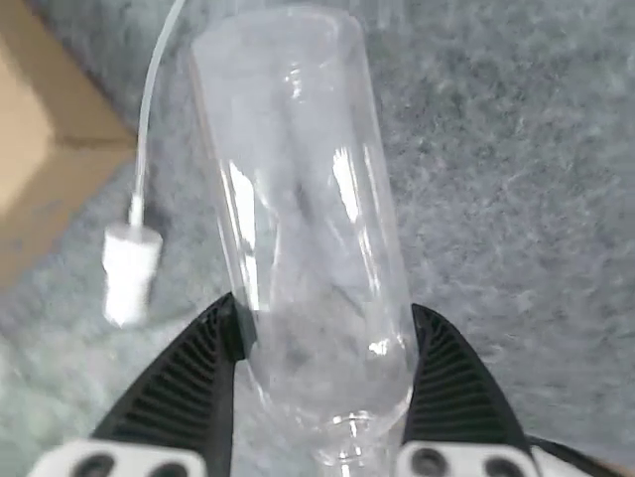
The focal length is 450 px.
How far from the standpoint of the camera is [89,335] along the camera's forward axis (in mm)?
224

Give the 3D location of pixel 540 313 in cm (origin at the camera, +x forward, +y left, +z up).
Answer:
(19.3, -9.2, -3.2)

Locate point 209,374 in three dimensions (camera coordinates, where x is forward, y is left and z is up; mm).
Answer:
(101, 26, -30)

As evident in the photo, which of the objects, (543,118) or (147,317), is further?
(147,317)

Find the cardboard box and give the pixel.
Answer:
[40, 139]

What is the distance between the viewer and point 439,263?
195mm

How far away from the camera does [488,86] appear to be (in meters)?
0.182

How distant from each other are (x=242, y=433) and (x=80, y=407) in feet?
0.279

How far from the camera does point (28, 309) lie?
227mm

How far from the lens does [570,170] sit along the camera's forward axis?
0.183 metres

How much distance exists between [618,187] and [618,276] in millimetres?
37

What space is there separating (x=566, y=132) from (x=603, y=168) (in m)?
0.021

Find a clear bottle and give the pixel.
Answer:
(299,199)

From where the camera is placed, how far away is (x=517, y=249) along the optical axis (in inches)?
7.51

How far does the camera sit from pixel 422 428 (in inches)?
3.42

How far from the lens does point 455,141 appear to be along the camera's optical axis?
187 mm

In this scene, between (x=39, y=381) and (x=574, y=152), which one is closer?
(x=574, y=152)

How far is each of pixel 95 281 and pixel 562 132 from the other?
22.1 cm
